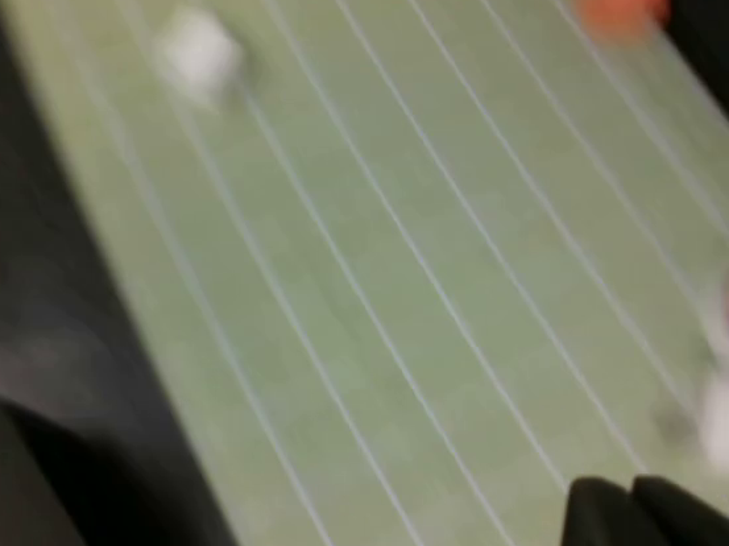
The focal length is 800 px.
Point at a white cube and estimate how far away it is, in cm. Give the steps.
Position in the image: (199, 57)
Opposite edges: (176, 87), (223, 25)
Size in pixels = sqrt((223 - 176)**2 + (87 - 25)**2) = 78 px
Real size ~ 4.6 cm
Depth = focal length * real size / size in pixels = 800 * 4.6 / 78 = 47.2 cm
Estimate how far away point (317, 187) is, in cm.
45.8
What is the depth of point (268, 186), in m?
0.458
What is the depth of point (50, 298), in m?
0.438
